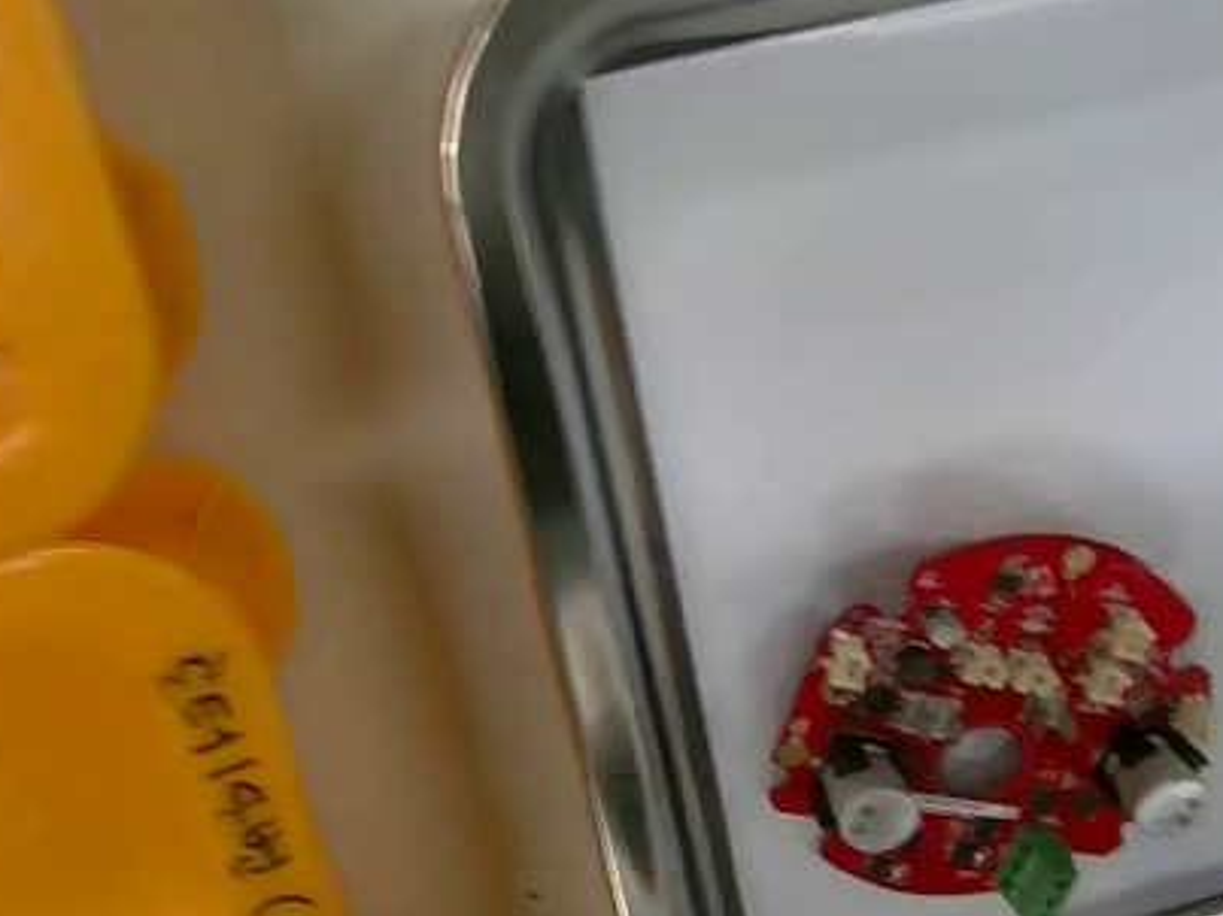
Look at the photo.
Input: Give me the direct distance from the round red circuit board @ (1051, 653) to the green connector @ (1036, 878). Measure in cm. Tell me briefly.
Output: Somewhere around 5.3 cm.
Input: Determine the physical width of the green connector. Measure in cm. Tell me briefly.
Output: Around 1.8 cm across.
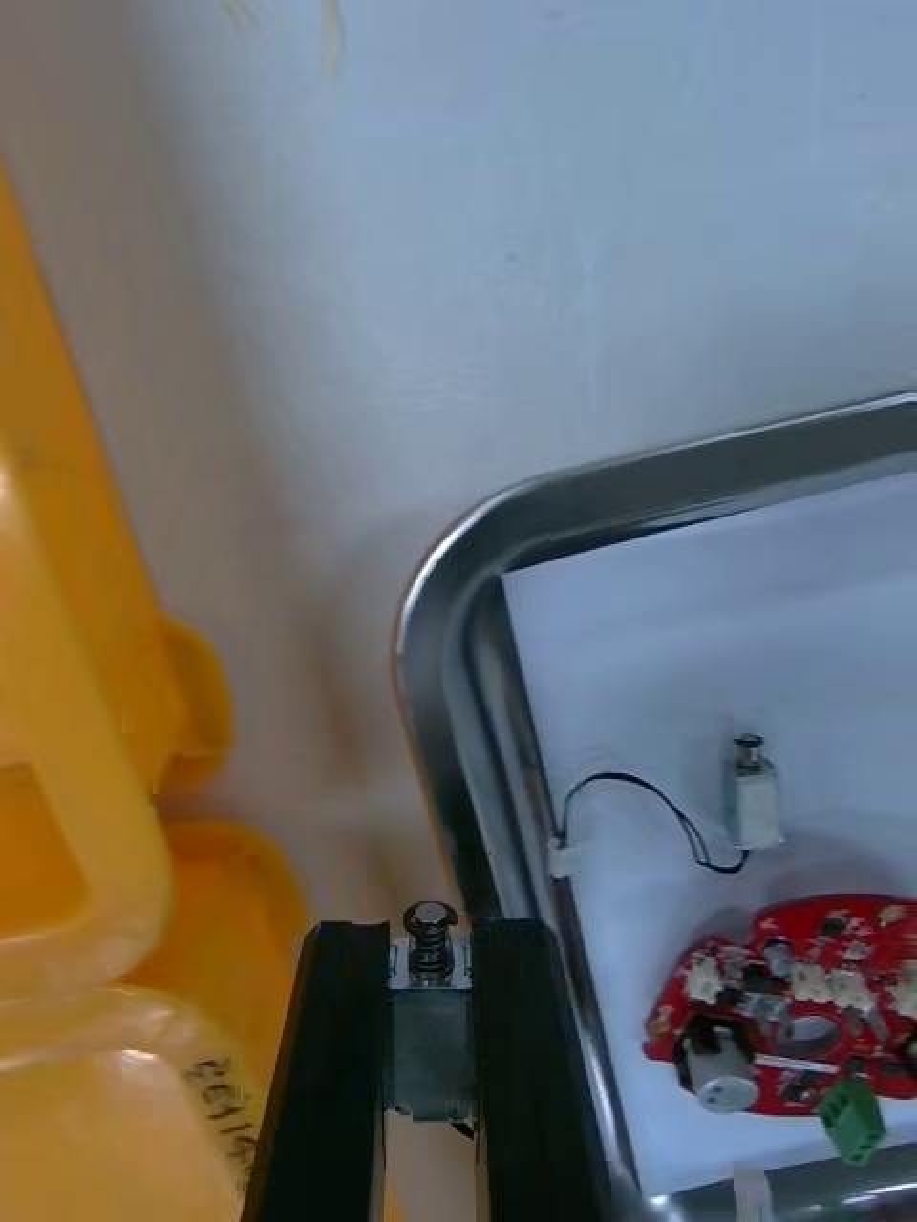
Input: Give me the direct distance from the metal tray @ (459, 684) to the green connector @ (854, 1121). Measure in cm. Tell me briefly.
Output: Somewhere around 17.8 cm.
